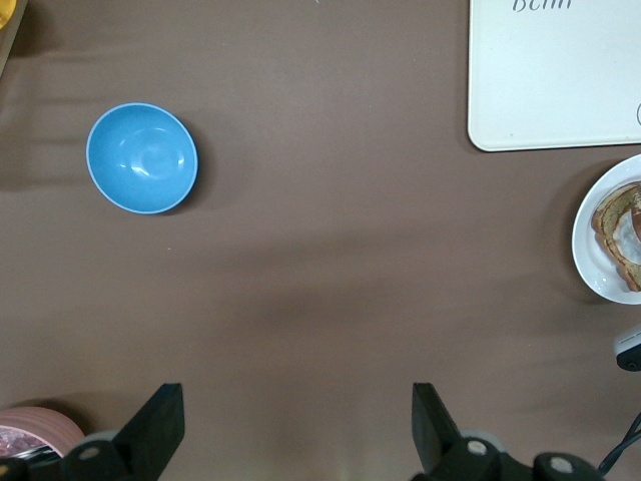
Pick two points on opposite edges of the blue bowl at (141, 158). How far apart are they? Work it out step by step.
True span ~ 13.7 cm
Edge pixels: (141, 103), (141, 213)
Apparent span = 213 - 103 = 110 px
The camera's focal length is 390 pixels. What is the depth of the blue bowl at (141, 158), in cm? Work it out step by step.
Depth = focal length * true span / apparent span = 390 * 13.7 / 110 = 48.6 cm
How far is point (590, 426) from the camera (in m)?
0.649
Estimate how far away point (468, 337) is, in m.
0.605
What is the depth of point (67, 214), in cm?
54.0
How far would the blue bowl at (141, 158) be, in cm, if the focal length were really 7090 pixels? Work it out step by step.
Depth = focal length * true span / apparent span = 7090 * 13.7 / 110 = 883.0 cm
